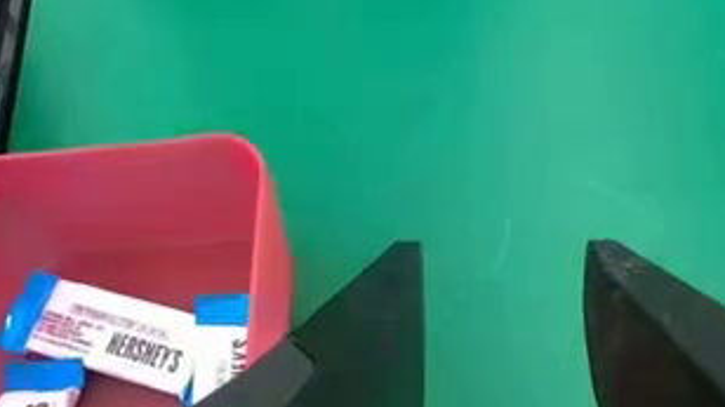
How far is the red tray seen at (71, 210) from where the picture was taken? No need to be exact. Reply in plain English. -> From the viewpoint of this photo, the red tray seen at (71, 210) is 31 cm away.
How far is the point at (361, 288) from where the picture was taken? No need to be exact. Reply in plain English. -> From the viewpoint of this photo, the point at (361, 288) is 9 cm away.
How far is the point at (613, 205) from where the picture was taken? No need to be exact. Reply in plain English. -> From the viewpoint of this photo, the point at (613, 205) is 31 cm away.
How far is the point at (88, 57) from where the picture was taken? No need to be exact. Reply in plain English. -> From the viewpoint of this photo, the point at (88, 57) is 39 cm away.
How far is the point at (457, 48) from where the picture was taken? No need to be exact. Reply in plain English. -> From the viewpoint of this photo, the point at (457, 48) is 35 cm away.
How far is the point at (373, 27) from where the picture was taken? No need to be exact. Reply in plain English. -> From the viewpoint of this photo, the point at (373, 27) is 37 cm away.
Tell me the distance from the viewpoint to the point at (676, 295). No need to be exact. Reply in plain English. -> The distance between the lens and the point at (676, 295) is 8 cm.
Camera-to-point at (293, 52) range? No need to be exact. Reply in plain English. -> In camera coordinates, the point at (293, 52) has a depth of 37 cm.
